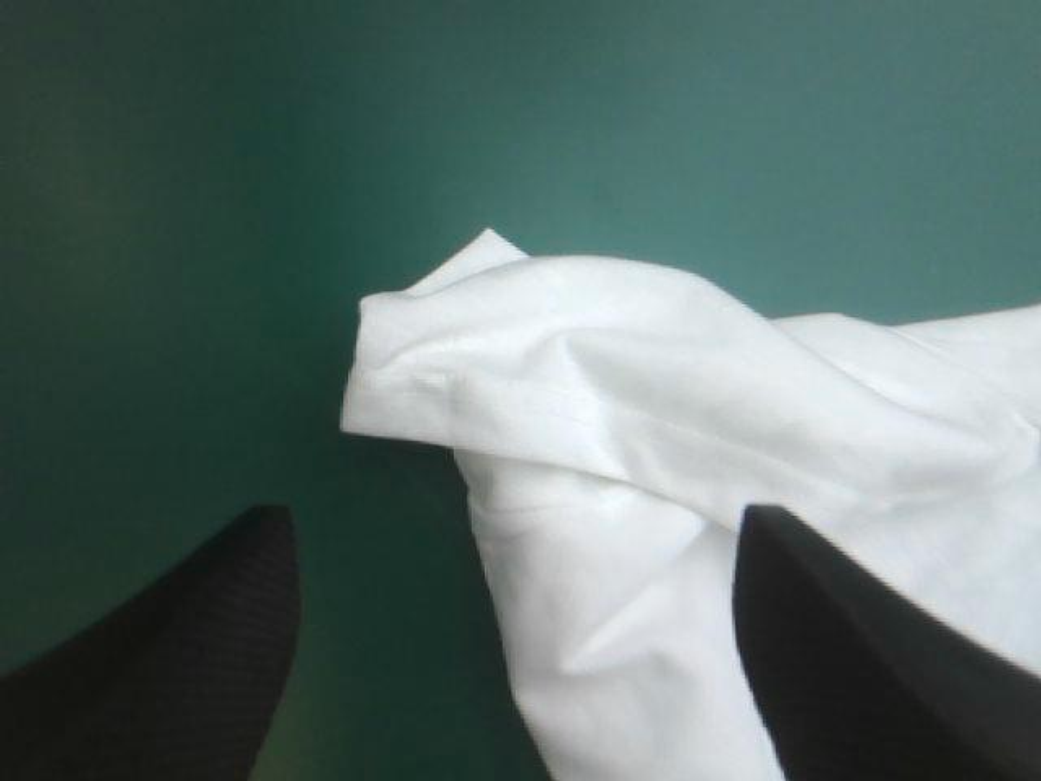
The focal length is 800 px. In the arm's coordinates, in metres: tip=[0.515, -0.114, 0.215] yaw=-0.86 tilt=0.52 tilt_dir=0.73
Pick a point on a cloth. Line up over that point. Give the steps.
Cloth: at (615, 405)
Where the gripper would land: (526, 520)
Gap right in the image ≈ 0.028 m
Gap up in the image ≈ 0.033 m
Image right, in the arm's axes = (cos(yaw), sin(yaw)) = (cos(-0.86), sin(-0.86)) = (0.652, -0.758)
Image up, in the arm's axes = (-sin(yaw), cos(yaw)) = (0.758, 0.652)
Move = gap right × image right + gap up × image up = 0.028 × (0.652, -0.758) + 0.033 × (0.758, 0.652) = (0.043, 0.000) m
Goal = tip + move = (0.515, -0.114) + (0.043, 0.000) = (0.558, -0.114) m
Distance to move = √(0.043² + 0.000²) = 0.043 m
Lined up to begin with (within 0.02 m)? 0.043 ≥ 0.02, so no
